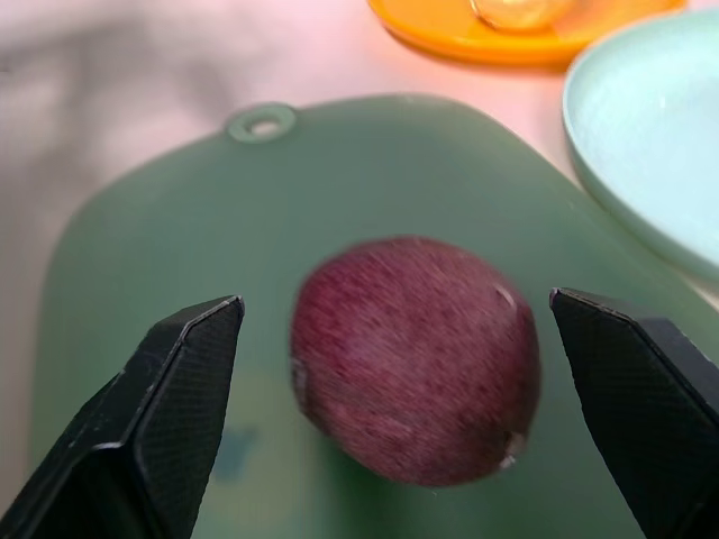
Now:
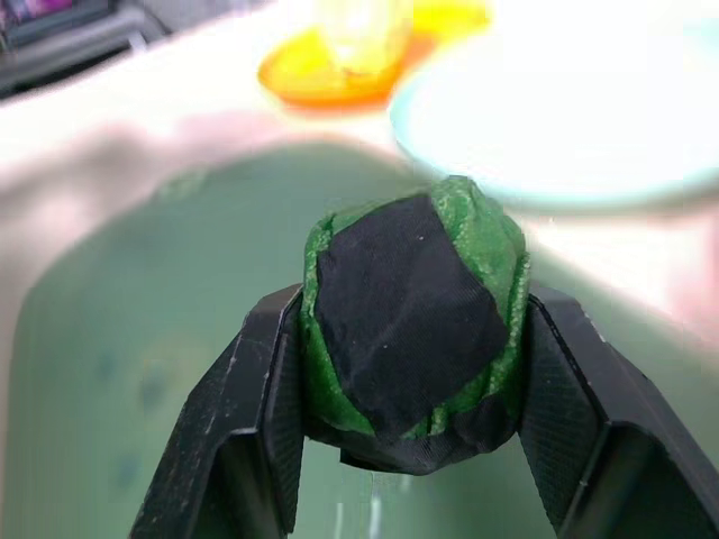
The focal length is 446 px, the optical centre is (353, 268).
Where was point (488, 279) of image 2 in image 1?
moved
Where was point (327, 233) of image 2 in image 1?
moved
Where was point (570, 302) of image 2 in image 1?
on the gripper
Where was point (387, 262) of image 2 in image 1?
moved
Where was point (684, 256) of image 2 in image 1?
out of view
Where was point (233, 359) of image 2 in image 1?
on the gripper
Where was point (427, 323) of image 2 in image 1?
moved
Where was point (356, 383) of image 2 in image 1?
moved
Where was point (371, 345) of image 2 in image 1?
moved
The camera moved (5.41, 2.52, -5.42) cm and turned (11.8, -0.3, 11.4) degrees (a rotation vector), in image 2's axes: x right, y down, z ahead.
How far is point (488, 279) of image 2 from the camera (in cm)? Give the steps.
Same point in image 1: it moved, so can't triangulate
Depth ≈ 7.1 cm
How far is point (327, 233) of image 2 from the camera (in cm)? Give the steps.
Same point in image 1: it moved, so can't triangulate
Depth ≈ 8.3 cm
